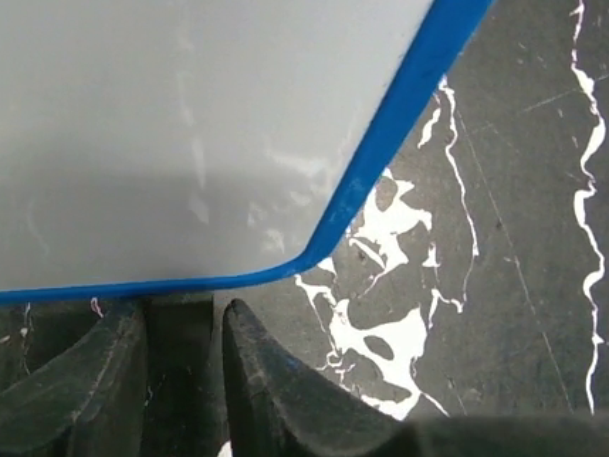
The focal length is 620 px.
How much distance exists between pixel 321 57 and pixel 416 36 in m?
0.011

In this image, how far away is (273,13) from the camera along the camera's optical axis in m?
0.067

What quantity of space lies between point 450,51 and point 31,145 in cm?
5.5

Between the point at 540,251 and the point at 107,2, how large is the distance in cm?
15.8

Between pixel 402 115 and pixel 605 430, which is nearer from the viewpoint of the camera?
pixel 605 430

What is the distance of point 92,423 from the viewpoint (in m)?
0.072

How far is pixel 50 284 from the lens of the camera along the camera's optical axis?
0.123 metres

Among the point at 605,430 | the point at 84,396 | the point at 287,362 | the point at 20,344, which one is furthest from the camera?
the point at 20,344

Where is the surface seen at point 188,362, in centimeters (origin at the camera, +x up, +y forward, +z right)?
(-3.6, 16.2, -3.1)

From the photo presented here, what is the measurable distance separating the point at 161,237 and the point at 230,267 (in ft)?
0.069

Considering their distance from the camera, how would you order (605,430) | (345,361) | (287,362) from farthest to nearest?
1. (345,361)
2. (287,362)
3. (605,430)

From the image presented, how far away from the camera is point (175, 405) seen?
0.531 ft

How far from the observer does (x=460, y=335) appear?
0.182m

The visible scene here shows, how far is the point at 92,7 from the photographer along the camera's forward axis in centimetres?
6.1

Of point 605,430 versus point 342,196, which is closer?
point 605,430

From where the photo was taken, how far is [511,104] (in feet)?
0.620

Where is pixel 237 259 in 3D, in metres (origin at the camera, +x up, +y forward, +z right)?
(-0.006, 0.125, -0.014)

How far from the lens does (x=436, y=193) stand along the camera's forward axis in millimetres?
182

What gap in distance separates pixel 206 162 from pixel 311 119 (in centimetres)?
1.7

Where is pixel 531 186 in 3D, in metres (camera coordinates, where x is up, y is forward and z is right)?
(0.012, 0.189, 0.064)

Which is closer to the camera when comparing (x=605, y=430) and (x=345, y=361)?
(x=605, y=430)

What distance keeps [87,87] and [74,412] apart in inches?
1.61

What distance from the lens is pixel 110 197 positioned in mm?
96
